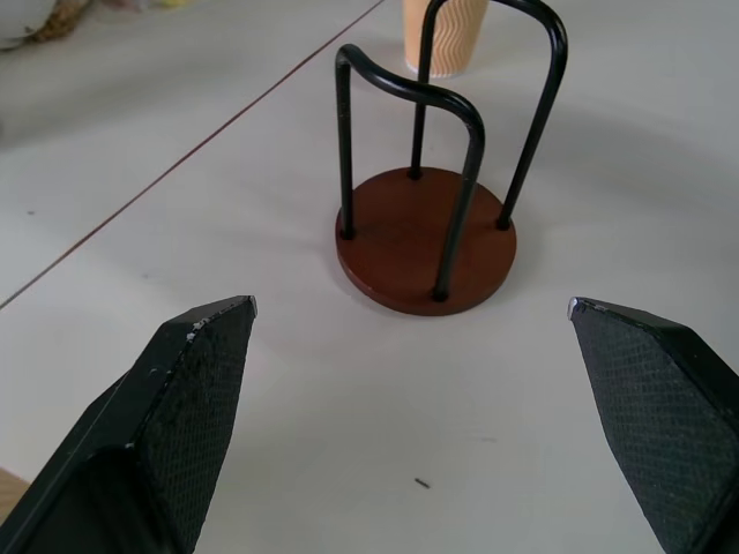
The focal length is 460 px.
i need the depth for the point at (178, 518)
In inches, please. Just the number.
2.6
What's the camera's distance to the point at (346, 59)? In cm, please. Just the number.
15.3
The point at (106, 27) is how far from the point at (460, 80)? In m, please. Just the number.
0.293
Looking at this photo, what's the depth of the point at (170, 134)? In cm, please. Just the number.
30.1
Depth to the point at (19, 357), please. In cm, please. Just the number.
21.5
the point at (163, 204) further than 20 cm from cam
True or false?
True
